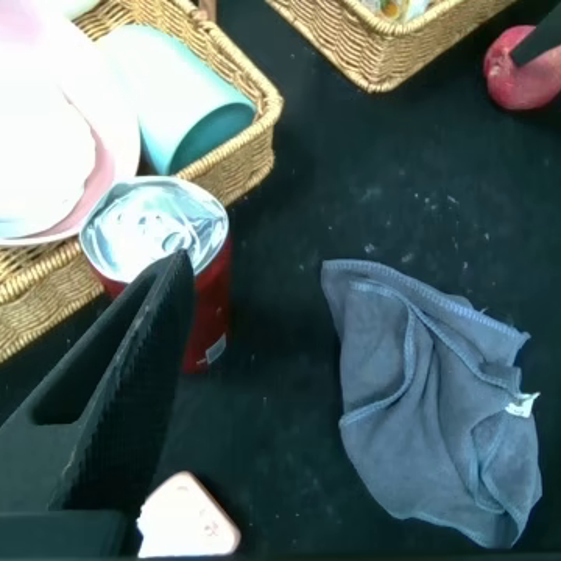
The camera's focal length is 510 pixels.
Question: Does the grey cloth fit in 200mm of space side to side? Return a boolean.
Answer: True

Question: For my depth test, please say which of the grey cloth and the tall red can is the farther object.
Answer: grey cloth

